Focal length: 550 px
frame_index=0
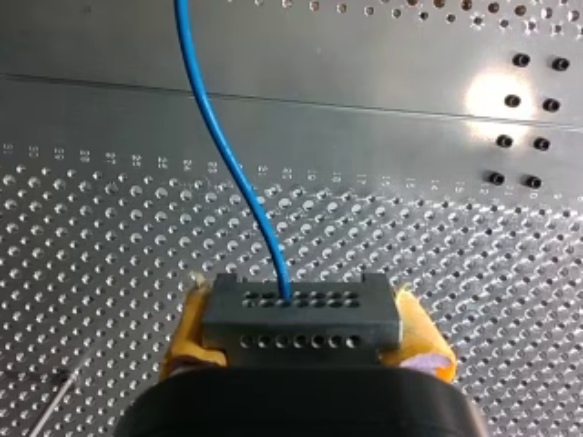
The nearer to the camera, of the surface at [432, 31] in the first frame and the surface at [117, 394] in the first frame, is the surface at [432, 31] in the first frame.
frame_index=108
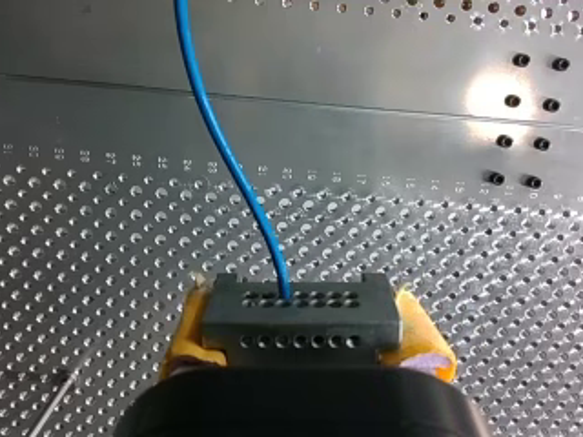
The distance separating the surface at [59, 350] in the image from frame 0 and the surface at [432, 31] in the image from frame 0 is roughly 41cm.
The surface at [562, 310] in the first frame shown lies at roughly 48cm from the camera.
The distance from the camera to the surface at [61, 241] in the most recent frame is 46cm.
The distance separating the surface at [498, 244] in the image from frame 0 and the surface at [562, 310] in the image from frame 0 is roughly 8cm.
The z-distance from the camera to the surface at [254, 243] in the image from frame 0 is 46cm.
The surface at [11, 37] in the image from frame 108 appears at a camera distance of 41cm.
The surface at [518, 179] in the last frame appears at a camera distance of 44cm.
